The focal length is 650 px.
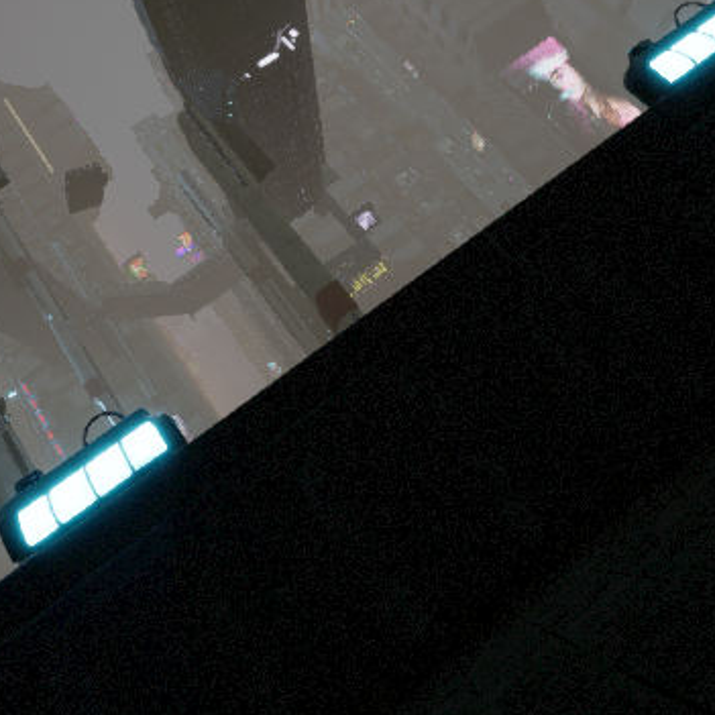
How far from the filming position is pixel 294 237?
19.3m

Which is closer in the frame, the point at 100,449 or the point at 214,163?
the point at 100,449

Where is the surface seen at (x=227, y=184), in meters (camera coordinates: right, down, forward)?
(-4.16, -5.57, 20.15)

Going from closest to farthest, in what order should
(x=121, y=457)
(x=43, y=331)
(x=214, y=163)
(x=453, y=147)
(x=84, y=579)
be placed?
(x=84, y=579), (x=121, y=457), (x=214, y=163), (x=43, y=331), (x=453, y=147)

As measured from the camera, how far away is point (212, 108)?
21.3 meters

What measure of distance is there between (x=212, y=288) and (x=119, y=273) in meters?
21.9

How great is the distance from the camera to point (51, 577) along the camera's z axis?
4303mm

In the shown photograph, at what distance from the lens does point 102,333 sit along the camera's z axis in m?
52.5

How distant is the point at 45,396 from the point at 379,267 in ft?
108

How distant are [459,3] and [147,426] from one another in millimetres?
73266

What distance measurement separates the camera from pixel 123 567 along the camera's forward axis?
13.7ft

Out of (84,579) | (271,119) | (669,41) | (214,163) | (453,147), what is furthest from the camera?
(453,147)

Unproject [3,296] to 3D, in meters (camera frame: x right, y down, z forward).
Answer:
(-25.11, -4.37, 44.49)

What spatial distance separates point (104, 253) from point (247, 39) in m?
57.4

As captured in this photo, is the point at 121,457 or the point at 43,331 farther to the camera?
the point at 43,331

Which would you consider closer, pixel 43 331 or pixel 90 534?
pixel 90 534

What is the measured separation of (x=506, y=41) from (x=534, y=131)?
9986 millimetres

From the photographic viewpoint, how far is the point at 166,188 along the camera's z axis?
73075 millimetres

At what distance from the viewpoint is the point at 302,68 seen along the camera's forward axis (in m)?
24.3

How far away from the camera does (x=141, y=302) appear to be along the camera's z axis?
54.8 metres

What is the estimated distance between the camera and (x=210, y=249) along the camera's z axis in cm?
6387

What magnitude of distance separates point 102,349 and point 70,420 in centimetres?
730

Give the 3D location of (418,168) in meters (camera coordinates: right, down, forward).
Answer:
(6.08, -18.86, 63.25)
